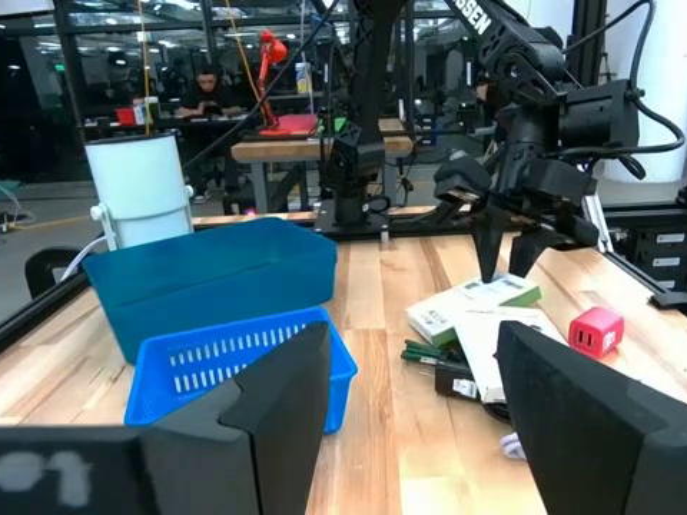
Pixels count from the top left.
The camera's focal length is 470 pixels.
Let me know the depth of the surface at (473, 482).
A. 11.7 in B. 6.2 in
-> A. 11.7 in
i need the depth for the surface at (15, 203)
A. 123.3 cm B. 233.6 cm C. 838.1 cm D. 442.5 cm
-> D. 442.5 cm
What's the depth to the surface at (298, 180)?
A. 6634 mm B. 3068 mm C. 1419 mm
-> B. 3068 mm
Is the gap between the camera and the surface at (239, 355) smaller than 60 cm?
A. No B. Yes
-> B. Yes
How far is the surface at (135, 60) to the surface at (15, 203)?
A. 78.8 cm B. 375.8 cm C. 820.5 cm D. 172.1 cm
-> D. 172.1 cm
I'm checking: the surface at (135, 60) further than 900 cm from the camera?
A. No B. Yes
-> A. No
